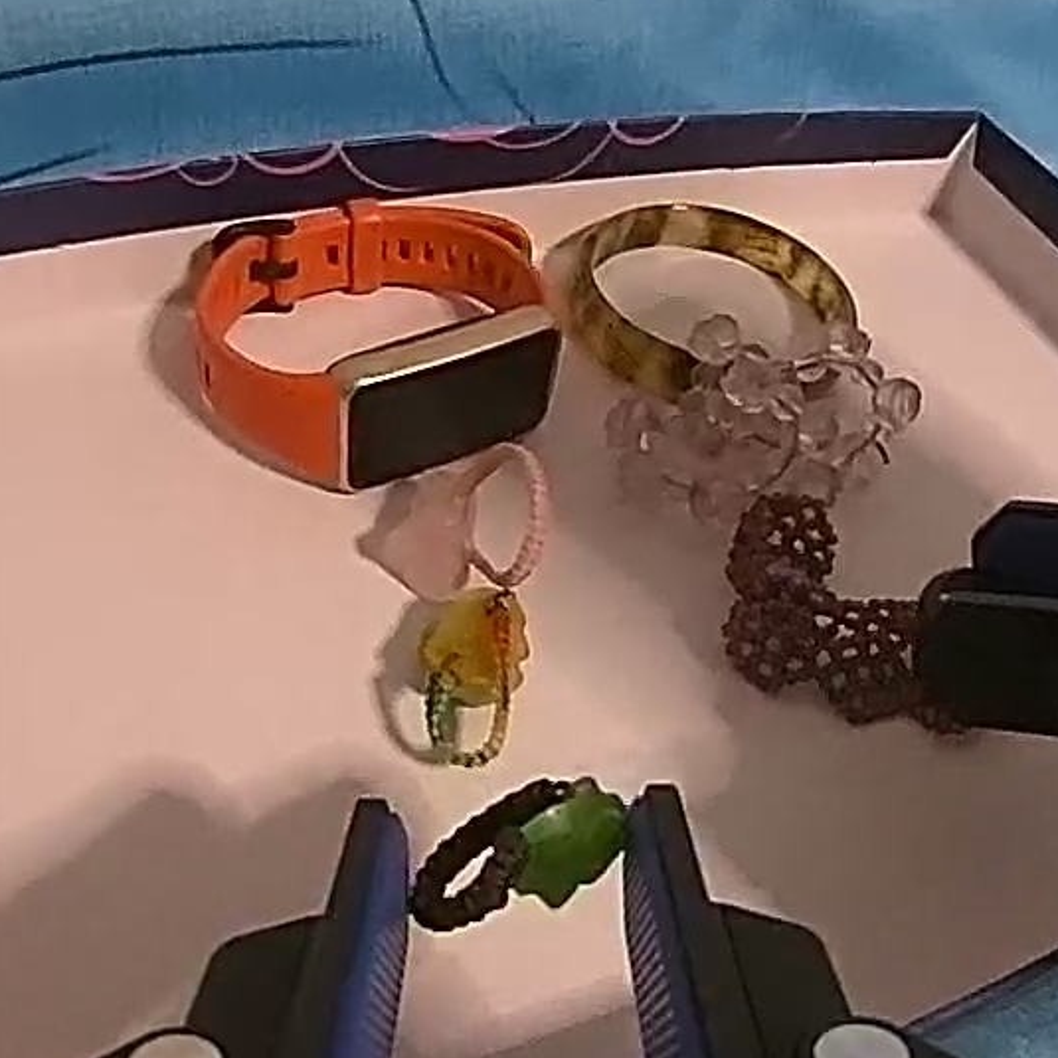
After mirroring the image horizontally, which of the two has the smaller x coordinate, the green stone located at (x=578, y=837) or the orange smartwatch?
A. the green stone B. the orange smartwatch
A
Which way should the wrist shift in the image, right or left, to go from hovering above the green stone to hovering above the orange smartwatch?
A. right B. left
B
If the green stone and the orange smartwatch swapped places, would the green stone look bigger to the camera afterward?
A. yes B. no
B
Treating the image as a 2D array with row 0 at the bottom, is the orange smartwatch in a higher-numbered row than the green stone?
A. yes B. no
A
